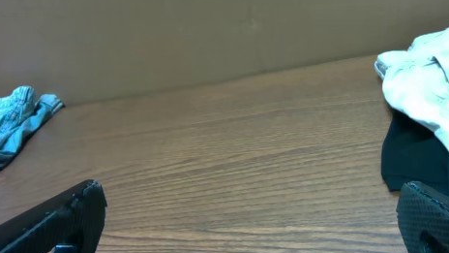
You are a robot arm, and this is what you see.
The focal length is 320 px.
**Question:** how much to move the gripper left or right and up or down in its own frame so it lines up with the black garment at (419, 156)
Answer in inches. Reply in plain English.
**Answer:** The in-plane displacement from the gripper axis to the black garment at (419, 156) amounts to 6.8 in right and 5.1 in down.

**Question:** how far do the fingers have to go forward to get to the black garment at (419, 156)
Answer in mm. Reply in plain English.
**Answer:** The approach depth from the fingertips to the black garment at (419, 156) is about 189 mm.

